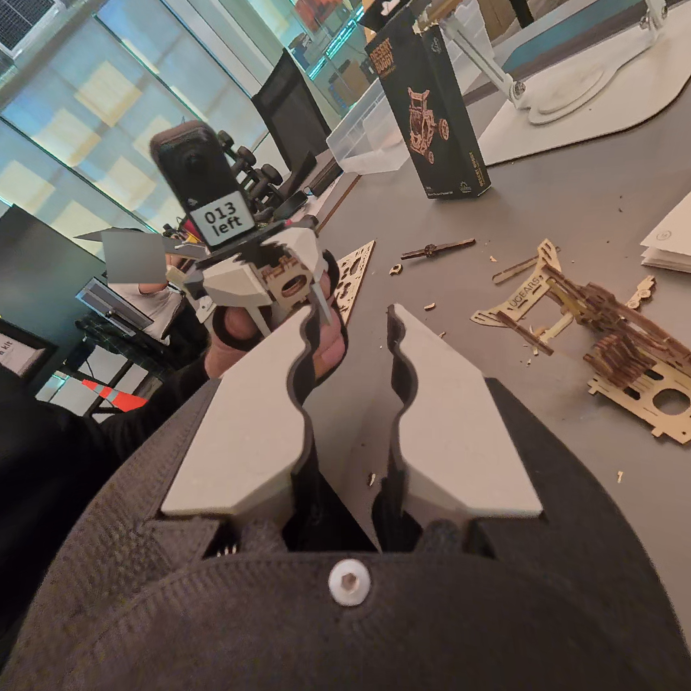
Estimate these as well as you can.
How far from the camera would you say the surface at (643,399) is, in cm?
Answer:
Approximately 17.0 centimetres.
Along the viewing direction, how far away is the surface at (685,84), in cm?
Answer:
Depth: 26.7 centimetres.
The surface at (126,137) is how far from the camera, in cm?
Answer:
Estimated at 423.2 centimetres.
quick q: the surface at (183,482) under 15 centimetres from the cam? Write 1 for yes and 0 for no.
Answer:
1
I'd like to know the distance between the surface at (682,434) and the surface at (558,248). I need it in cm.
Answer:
I get 16.3 centimetres.
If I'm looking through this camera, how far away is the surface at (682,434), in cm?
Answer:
About 15.5 centimetres.
